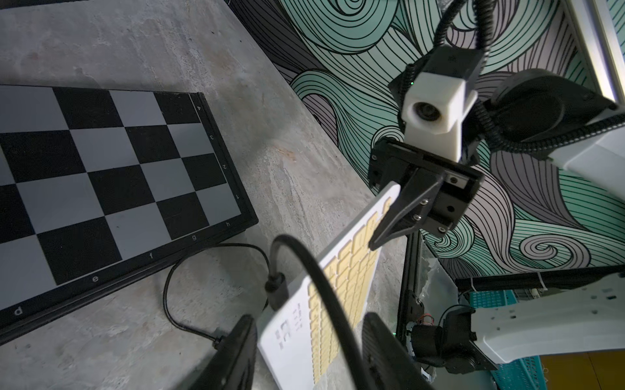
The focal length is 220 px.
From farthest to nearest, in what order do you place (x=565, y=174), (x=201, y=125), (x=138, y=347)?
(x=565, y=174), (x=201, y=125), (x=138, y=347)

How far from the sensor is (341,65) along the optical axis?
1.641ft

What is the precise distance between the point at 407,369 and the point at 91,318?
0.267 meters

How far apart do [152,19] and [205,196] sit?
285 mm

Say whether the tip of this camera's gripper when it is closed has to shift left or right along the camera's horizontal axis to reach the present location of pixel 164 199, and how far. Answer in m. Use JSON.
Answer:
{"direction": "left", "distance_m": 0.150}

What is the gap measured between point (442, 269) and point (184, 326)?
733 mm

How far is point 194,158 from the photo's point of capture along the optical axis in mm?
262

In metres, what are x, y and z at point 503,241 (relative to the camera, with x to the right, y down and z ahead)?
(0.540, 0.112, 0.605)

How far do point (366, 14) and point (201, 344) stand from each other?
1.883 feet

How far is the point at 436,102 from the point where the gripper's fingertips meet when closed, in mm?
154

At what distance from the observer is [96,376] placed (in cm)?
18.8

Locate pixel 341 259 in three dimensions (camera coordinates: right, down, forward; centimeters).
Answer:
(2.3, 4.0, 15.5)

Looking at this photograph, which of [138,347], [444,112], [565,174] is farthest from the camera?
[565,174]

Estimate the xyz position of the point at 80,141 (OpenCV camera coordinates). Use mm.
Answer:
(-208, -49, 200)

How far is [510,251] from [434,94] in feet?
2.276

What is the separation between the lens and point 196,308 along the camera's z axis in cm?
25.0

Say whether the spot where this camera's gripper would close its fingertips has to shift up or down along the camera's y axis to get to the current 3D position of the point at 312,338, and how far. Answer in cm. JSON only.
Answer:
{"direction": "down", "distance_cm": 5.4}

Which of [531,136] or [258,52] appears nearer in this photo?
[531,136]

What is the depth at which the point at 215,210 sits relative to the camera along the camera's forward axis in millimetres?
258

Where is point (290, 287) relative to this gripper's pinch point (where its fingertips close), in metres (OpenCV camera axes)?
(-0.010, -0.003, 0.029)

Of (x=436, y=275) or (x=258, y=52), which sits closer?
(x=258, y=52)

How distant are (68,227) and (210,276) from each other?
0.447 feet

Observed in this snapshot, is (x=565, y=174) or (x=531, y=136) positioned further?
(x=565, y=174)

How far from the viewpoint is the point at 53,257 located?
16.8 cm

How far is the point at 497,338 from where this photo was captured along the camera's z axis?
341 millimetres

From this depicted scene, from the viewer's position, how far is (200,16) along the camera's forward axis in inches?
15.36

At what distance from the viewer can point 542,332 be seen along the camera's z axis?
12.10 inches
